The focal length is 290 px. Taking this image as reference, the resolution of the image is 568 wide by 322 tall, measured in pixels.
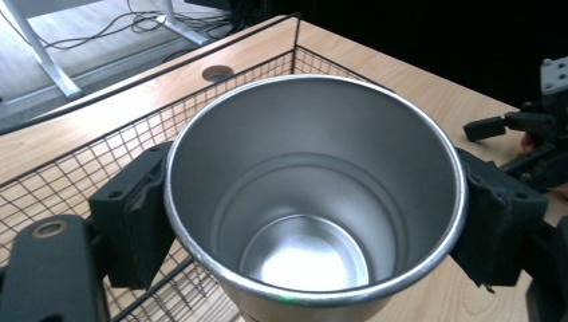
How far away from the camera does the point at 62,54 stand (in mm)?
1695

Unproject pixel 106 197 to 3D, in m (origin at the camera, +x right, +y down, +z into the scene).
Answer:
(-0.041, 0.008, 0.067)

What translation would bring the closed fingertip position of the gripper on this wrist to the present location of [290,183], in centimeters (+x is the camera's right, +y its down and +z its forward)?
(-0.2, 1.5, 3.0)

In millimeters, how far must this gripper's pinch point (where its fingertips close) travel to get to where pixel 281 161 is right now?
24

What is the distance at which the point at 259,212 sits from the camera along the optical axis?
139mm

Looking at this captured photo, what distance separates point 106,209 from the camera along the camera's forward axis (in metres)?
0.067

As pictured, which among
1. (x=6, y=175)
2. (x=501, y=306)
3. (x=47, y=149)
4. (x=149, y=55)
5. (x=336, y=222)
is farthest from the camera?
(x=149, y=55)

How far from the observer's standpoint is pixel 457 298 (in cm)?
24.3

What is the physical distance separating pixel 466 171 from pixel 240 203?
0.086 meters

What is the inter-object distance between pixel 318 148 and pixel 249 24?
2.020m

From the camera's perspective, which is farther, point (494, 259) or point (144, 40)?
point (144, 40)

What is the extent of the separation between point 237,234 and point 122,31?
2246 mm

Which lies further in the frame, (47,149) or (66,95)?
(66,95)

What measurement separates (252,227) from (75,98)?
1636 millimetres

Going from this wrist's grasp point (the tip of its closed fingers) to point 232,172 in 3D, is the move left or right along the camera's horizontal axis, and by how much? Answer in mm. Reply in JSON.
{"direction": "left", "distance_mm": 25}

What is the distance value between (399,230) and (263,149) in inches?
2.41

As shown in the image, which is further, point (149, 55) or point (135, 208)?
point (149, 55)

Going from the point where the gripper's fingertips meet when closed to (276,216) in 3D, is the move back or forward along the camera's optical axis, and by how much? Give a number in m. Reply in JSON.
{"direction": "forward", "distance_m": 0.037}

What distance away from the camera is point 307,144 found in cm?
12.6

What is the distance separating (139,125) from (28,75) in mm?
1679

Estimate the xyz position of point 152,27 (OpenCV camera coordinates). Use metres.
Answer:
(-0.896, -0.906, 1.960)

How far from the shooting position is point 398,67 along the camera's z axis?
48.5cm

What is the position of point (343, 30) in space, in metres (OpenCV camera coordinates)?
(0.273, -0.601, 1.330)

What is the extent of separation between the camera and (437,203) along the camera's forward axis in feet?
0.280

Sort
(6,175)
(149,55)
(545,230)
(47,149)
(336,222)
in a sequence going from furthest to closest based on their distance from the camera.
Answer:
(149,55), (47,149), (6,175), (336,222), (545,230)

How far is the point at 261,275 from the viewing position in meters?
0.127

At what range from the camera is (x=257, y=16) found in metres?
1.864
